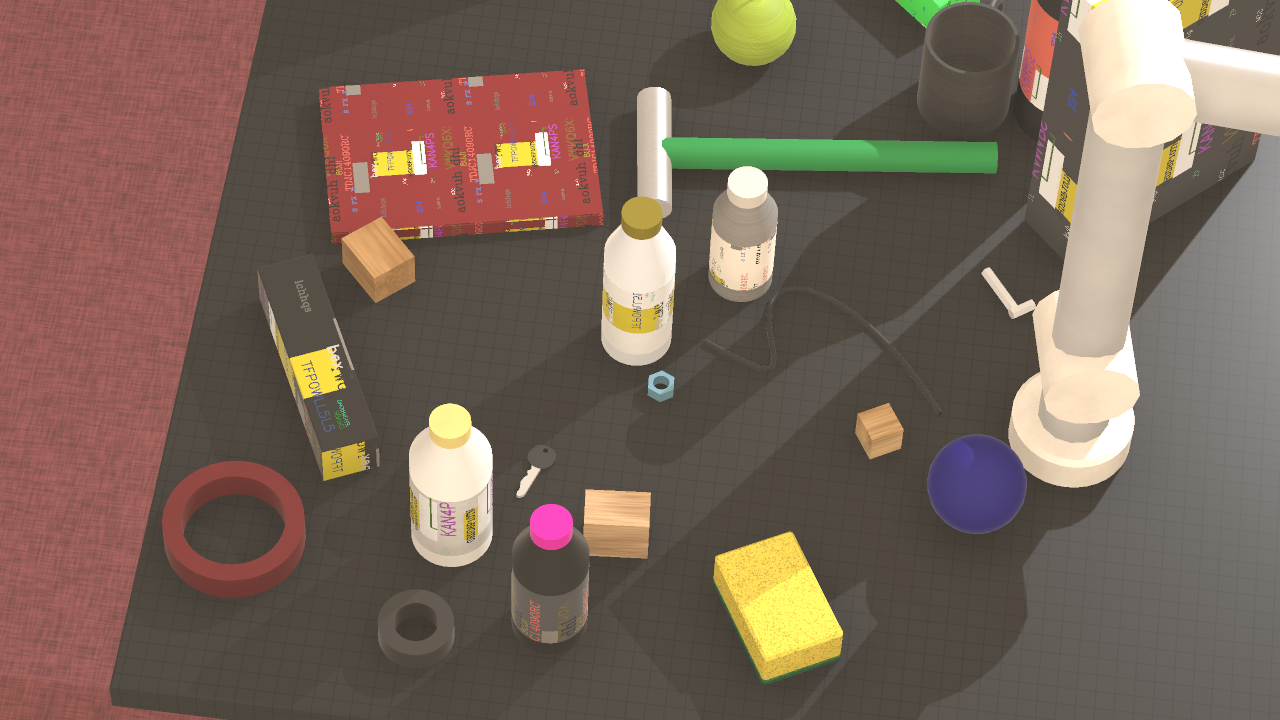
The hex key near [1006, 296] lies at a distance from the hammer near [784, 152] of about 0.21 m.
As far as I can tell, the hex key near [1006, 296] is 3.19 m from the camera.
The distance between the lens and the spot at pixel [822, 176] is 3.26 m.
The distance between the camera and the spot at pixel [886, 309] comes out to 3.19 m.
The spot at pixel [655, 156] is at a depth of 3.23 m.
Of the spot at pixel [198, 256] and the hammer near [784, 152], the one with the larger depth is the spot at pixel [198, 256].
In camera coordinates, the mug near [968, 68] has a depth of 3.32 m.
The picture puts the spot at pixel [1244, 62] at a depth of 2.76 m.
